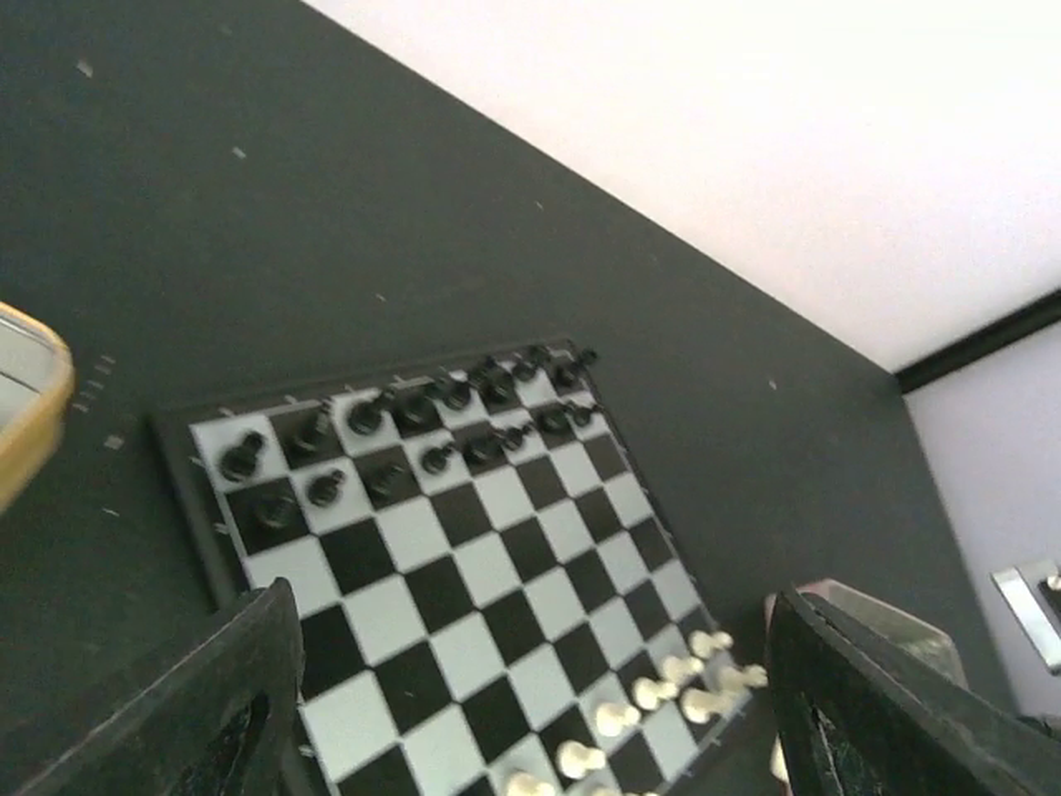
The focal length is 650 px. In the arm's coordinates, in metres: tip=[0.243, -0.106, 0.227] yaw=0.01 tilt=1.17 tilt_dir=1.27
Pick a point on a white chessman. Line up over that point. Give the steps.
White chessman: at (650, 692)
Going straight down, the gripper lands at: (195, 765)
Offset right in the image: about 0.217 m
Offset up in the image: about 0.052 m
Image right, in the arm's axes = (cos(yaw), sin(yaw)) = (cos(0.01), sin(0.01)) = (1.000, 0.010)
Image up, in the arm's axes = (-sin(yaw), cos(yaw)) = (-0.010, 1.000)
Move = offset right * image right + offset up * image up = 0.217 * (1.000, 0.010) + 0.052 * (-0.010, 1.000) = (0.216, 0.054) m
New position = tip + move = (0.243, -0.106) + (0.216, 0.054) = (0.459, -0.052) m
Distance to move = sqrt(0.216^2 + 0.054^2) = 0.223 m
Lined up before the move (within 0.02 m)? 0.223 >= 0.02, so no
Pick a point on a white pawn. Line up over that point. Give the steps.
White pawn: at (576, 758)
Going straight down, the gripper lands at: (195, 765)
Offset right in the image: about 0.163 m
Offset up in the image: about 0.014 m
Image right, in the arm's axes = (cos(yaw), sin(yaw)) = (cos(0.01), sin(0.01)) = (1.000, 0.010)
Image up, in the arm's axes = (-sin(yaw), cos(yaw)) = (-0.010, 1.000)
Move = offset right * image right + offset up * image up = 0.163 * (1.000, 0.010) + 0.014 * (-0.010, 1.000) = (0.163, 0.016) m
New position = tip + move = (0.243, -0.106) + (0.163, 0.016) = (0.406, -0.090) m
Distance to move = sqrt(0.163^2 + 0.016^2) = 0.164 m
Lined up before the move (within 0.02 m)? 0.164 >= 0.02, so no
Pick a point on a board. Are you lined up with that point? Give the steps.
Board: at (488, 601)
Going straight down, the gripper lands at: (195, 765)
Offset right in the image: about 0.114 m
Offset up in the image: about 0.083 m
Image right, in the arm's axes = (cos(yaw), sin(yaw)) = (cos(0.01), sin(0.01)) = (1.000, 0.010)
Image up, in the arm's axes = (-sin(yaw), cos(yaw)) = (-0.010, 1.000)
Move = offset right * image right + offset up * image up = 0.114 * (1.000, 0.010) + 0.083 * (-0.010, 1.000) = (0.113, 0.084) m
New position = tip + move = (0.243, -0.106) + (0.113, 0.084) = (0.356, -0.022) m
Distance to move = sqrt(0.113^2 + 0.084^2) = 0.141 m
Lined up (within 0.02 m)? 0.141 >= 0.02, so no
